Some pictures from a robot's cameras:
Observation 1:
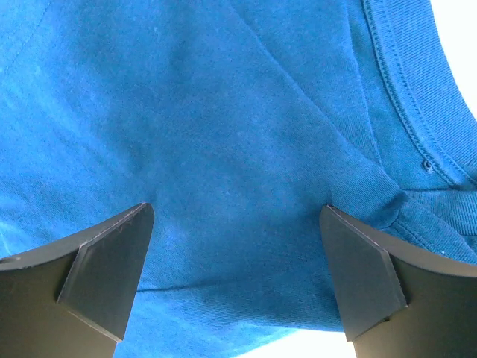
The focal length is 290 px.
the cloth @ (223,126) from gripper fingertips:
4 cm
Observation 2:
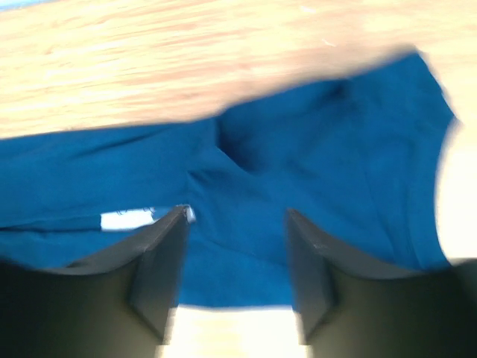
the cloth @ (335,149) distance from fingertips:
17 cm
